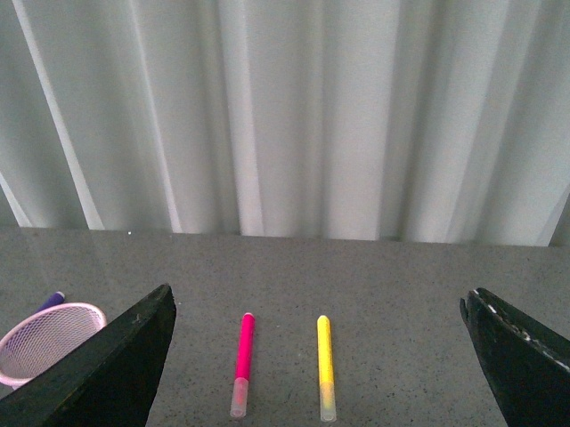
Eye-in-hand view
1. Seen from the wrist camera, if a straight sideways move brings the gripper against the cup seen at 44,342, which side of the cup seen at 44,342, left or right, gets touched?
(a) right
(b) left
a
2. Judging by the camera image, is 'the gripper is not to the left of the pink pen seen at 242,363' true or false?
(a) true
(b) false
a
3. Asked which side of the cup seen at 44,342 the pink pen seen at 242,363 is on, which answer would be a lie, right or left?
(a) left
(b) right
a
